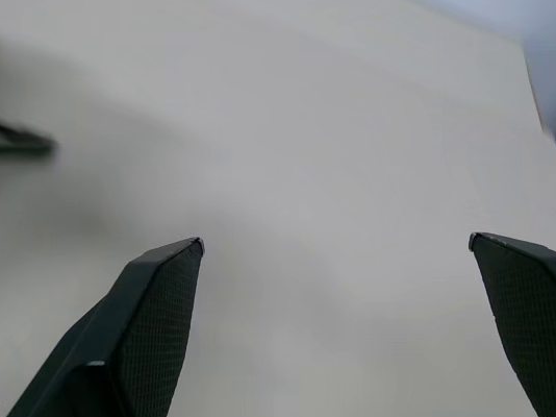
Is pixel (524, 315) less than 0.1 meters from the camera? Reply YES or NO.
YES
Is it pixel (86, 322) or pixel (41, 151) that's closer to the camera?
pixel (86, 322)
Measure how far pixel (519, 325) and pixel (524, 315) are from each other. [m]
around 0.003 meters
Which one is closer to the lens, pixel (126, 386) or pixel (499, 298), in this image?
pixel (126, 386)
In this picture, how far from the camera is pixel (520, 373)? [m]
around 0.080 meters
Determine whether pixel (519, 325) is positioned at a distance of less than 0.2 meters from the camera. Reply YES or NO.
YES
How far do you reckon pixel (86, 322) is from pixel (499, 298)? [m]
around 0.084 meters
